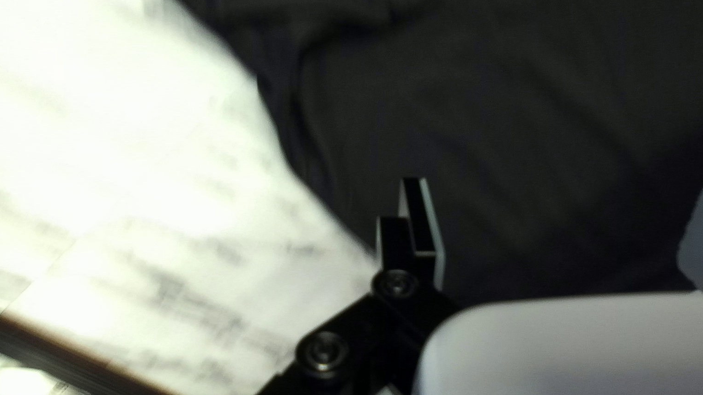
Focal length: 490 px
The image puts the spot at pixel <105, 209> at a depth of 321 millimetres.
Straight-line distance, the spot at pixel <314, 282> to the spot at pixel <360, 364>: 291 millimetres.
The distance from the camera to the spot at pixel <314, 282> is 384 millimetres.
Of the spot at pixel <360, 364> and the spot at pixel <217, 221>, the more distant from the viewpoint is the spot at pixel <217, 221>.
In camera coordinates, the spot at pixel <669, 374> has a depth of 67 millimetres.
The difference in camera distance, the spot at pixel <478, 108> minus the spot at pixel <353, 311>, is 212 millimetres.
